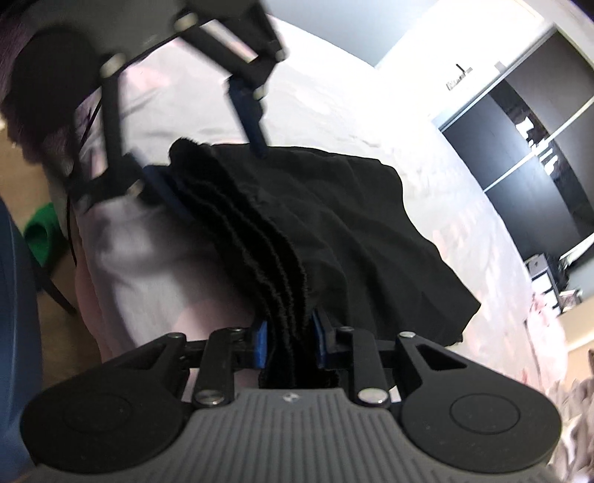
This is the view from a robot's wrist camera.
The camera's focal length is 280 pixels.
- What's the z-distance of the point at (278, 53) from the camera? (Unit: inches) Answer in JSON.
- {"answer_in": 6.8}
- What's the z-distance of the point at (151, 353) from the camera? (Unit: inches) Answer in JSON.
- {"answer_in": 2.9}
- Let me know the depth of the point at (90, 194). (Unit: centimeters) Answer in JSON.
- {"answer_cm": 12.8}
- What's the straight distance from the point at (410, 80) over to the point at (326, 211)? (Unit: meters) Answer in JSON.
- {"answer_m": 2.541}
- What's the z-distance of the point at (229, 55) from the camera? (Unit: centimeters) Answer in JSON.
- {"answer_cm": 14.1}
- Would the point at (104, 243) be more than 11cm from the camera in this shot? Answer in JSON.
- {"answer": true}
